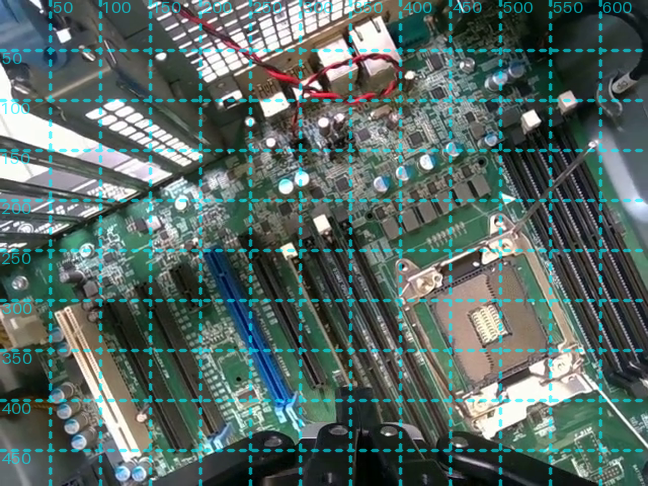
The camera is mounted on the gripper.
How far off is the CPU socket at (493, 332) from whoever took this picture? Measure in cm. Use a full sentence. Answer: From the look of it, the CPU socket at (493, 332) is 21.4 cm from the camera.
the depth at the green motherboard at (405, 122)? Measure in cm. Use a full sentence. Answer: From the lens, the green motherboard at (405, 122) is about 21.5 cm away.
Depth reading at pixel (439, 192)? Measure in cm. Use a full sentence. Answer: From the viewpoint of this photo, pixel (439, 192) is 21.0 cm away.
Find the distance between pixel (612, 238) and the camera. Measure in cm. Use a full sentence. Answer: The z-distance from the camera to pixel (612, 238) is 20.8 cm.
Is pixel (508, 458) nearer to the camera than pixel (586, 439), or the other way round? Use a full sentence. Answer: In this photo, of pixel (586, 439) and pixel (508, 458), the one closer to the camera is pixel (508, 458).
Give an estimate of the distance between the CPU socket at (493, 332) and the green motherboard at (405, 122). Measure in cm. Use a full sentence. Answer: The distance of the CPU socket at (493, 332) from the green motherboard at (405, 122) is about 12.3 cm.
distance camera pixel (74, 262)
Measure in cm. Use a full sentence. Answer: From where the picture was taken, pixel (74, 262) is about 21.9 cm away.
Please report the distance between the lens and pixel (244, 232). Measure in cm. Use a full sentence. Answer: The distance from the camera to pixel (244, 232) comes out to 21.7 cm.
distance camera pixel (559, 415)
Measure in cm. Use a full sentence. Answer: The camera depth at pixel (559, 415) is 21.5 cm.
